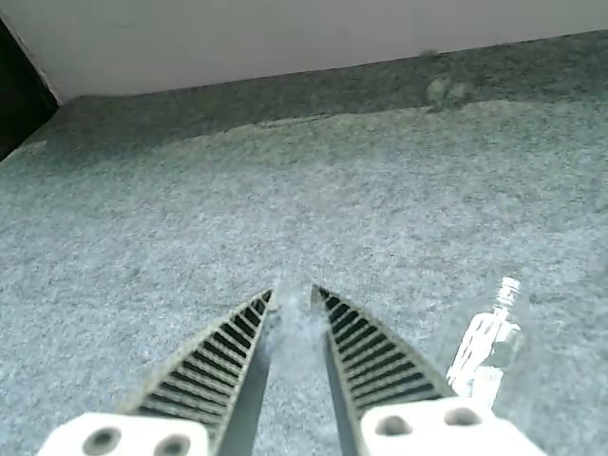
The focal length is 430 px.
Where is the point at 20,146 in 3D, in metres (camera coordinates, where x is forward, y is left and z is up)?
(0.494, 0.326, 0.093)

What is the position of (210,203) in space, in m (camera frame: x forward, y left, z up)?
(0.334, 0.073, 0.019)

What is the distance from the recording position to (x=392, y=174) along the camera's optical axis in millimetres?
306

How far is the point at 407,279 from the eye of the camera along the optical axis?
24.0 centimetres

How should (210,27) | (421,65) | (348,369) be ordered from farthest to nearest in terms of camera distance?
(210,27) → (421,65) → (348,369)

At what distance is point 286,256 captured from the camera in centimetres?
27.5

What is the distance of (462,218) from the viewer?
26.2 centimetres

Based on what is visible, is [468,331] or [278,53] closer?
[468,331]

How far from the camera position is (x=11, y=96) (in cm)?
50.2

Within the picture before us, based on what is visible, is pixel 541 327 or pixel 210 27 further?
pixel 210 27

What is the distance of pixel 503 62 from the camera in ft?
1.22

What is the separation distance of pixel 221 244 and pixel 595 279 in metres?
0.22

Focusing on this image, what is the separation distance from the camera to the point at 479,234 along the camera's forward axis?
0.823 ft

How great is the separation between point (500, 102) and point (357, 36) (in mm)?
161

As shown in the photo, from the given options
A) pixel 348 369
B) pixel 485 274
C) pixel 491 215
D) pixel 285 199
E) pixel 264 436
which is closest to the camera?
pixel 348 369

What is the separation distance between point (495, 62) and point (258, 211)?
248 millimetres

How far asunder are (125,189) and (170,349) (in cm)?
18.4

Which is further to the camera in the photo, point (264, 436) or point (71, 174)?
point (71, 174)

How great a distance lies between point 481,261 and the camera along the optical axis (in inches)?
9.33

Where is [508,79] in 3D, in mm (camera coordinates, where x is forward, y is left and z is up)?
(352, -167, 121)

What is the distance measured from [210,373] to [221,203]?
24.9 cm

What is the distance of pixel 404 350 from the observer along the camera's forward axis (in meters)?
0.10

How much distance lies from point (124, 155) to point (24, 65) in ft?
0.72
